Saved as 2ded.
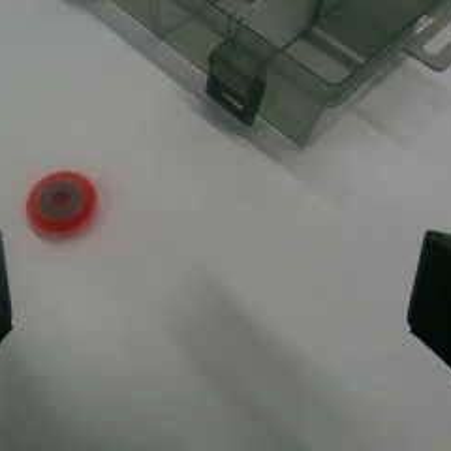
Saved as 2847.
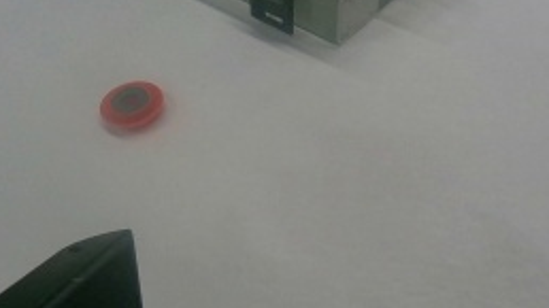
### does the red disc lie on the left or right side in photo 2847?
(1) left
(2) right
(1) left

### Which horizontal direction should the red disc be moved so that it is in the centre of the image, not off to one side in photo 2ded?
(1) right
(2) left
(1) right

